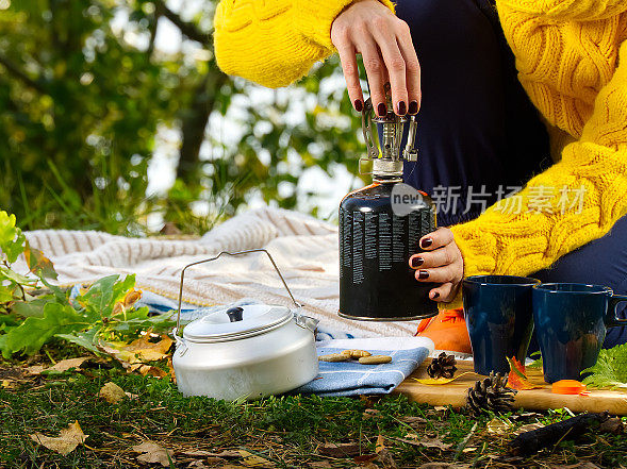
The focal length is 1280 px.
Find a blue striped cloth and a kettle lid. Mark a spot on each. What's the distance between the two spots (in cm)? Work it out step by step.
Blue striped cloth: pixel (367, 373), depth: about 139.4 cm
Kettle lid: pixel (236, 322), depth: about 138.0 cm
Offset across the image: about 15.3 cm
Depth offset = 139.4 - 138.0 = 1.4 cm
Total distance = sqrt(offset across the image^2 + depth offset^2) = sqrt(15.3^2 + 1.4^2) = 15.4 cm
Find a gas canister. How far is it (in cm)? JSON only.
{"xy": [385, 229], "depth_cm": 136.6}
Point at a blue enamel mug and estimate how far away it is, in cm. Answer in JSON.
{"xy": [498, 319], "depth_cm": 139.2}
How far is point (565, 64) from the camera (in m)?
1.558
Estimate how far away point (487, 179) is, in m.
1.676
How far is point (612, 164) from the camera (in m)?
1.472
